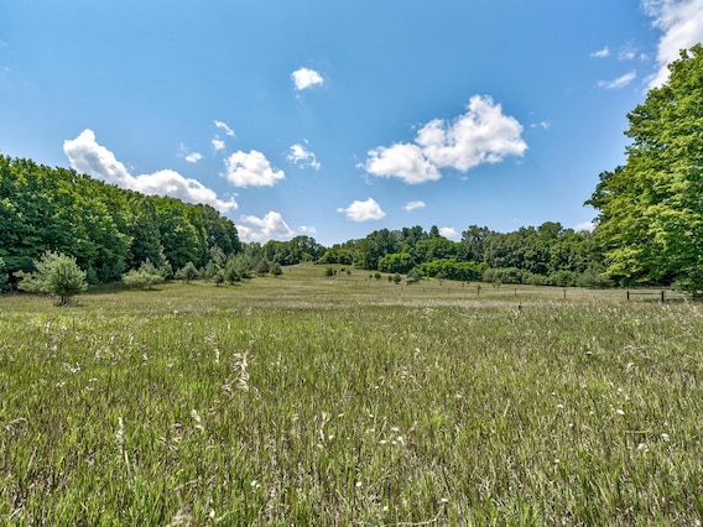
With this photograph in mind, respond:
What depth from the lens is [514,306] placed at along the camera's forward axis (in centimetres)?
2005

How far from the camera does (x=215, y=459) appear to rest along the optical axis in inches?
89.4

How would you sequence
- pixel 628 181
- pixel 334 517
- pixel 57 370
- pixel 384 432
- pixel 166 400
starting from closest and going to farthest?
pixel 334 517 < pixel 384 432 < pixel 166 400 < pixel 57 370 < pixel 628 181

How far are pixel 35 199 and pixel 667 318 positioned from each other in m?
58.6

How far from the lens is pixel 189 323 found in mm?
10087

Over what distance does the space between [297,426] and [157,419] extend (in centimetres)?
143

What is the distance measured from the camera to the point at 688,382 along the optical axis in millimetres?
4016

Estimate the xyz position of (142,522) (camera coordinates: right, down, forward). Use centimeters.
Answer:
(-116, 144, 162)

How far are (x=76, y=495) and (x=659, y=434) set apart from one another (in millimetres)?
4349

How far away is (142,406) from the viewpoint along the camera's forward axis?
3224 millimetres

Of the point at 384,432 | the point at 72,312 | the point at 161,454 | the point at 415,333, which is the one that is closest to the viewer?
the point at 161,454

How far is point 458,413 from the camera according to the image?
329 cm

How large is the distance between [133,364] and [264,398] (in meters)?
3.01

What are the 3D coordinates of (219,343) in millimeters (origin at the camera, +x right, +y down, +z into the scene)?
(-3092, 1863, 6918)

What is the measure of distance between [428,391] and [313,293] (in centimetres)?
4204

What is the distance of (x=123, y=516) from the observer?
1.65 m

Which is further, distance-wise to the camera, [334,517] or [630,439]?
[630,439]

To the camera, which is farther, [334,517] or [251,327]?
[251,327]

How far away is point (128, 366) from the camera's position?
4.84m

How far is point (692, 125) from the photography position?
18.9 meters

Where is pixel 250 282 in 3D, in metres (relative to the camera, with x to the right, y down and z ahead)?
(-23.39, 4.44, 68.64)

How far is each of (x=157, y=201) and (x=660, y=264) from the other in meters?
87.6
